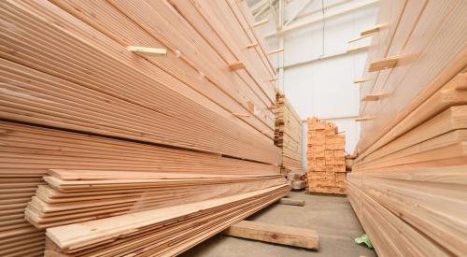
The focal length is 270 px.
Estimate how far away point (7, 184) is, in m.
1.339
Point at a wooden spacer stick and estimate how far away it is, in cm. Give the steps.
Location: (384, 64)
Endpoints: (368, 68), (400, 58)
Apparent size = sqrt((400 - 368)**2 + (68 - 58)**2) = 34 px
True size ~ 29.0 cm
Distance from the camera = focal length * true size / apparent size = 270 * 29.0 / 34 = 230.3 cm
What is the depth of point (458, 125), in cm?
117.8
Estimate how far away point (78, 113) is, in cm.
155.7
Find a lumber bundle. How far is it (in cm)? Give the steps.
Location: (128, 192)
Endpoints: (27, 206), (283, 179)
Apparent size = sqrt((283 - 27)**2 + (206 - 179)**2) = 257 px
True size ~ 155.3 cm
Distance from the camera = focal length * true size / apparent size = 270 * 155.3 / 257 = 163.2 cm
